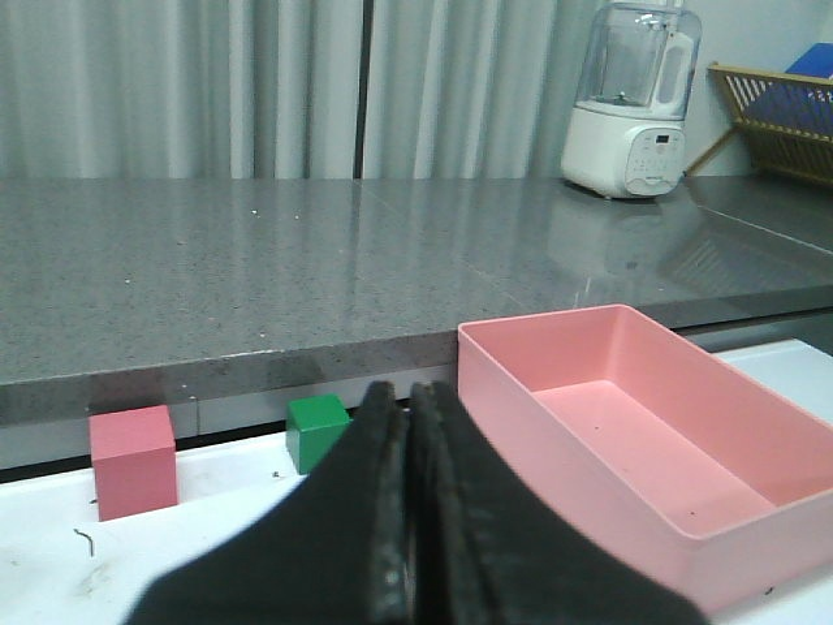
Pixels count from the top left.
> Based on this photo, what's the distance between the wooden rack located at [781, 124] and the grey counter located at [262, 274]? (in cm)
141.0 cm
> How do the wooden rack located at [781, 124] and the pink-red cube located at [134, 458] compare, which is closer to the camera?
the pink-red cube
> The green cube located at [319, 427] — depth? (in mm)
567 mm
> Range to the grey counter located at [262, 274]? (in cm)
75.7 cm
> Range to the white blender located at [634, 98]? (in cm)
128.6 cm
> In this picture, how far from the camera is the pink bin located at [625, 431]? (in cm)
69.5 cm
